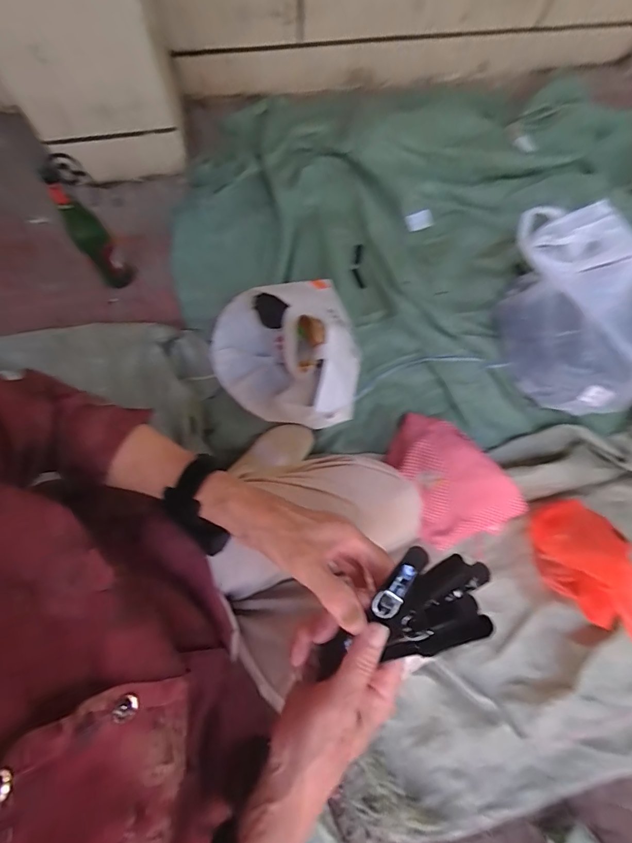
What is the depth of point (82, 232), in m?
0.758
